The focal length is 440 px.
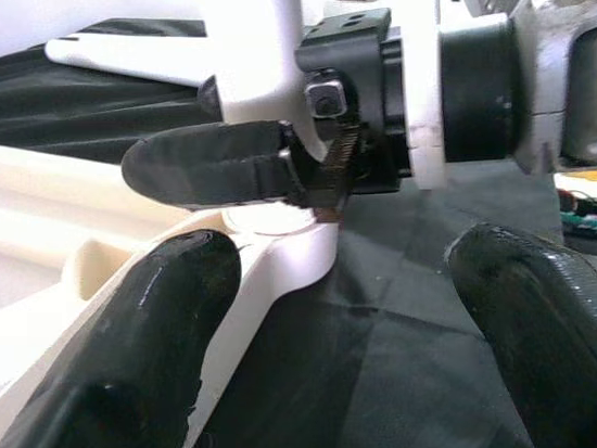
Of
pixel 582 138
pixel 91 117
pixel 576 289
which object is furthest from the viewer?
pixel 91 117

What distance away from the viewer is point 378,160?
139 millimetres

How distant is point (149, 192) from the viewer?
0.131 m

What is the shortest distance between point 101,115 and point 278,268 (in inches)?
10.17

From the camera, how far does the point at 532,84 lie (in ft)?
0.374

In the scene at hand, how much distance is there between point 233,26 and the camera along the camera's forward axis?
15.4 cm

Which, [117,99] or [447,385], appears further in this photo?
[117,99]

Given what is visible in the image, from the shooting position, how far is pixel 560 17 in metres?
0.104

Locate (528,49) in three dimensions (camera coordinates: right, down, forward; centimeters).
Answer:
(6.0, -4.6, 11.3)

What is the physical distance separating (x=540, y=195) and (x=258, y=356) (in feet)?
0.613

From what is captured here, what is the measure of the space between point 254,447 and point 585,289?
0.418 feet

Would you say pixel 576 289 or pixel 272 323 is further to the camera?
pixel 272 323

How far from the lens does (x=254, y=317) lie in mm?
187

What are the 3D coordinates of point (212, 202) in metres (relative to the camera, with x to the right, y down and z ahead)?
(-0.024, -0.006, 0.123)

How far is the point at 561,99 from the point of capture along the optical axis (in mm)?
113

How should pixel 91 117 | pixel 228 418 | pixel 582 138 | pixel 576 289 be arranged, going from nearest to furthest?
pixel 576 289 < pixel 582 138 < pixel 228 418 < pixel 91 117

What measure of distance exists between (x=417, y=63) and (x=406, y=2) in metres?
0.016

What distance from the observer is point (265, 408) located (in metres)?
0.166

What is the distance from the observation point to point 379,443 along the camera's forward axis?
15.1 cm

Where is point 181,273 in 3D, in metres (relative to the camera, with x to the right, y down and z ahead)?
(-0.020, 0.009, 0.077)

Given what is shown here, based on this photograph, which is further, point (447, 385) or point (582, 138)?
point (447, 385)

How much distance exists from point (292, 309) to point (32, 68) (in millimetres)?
446
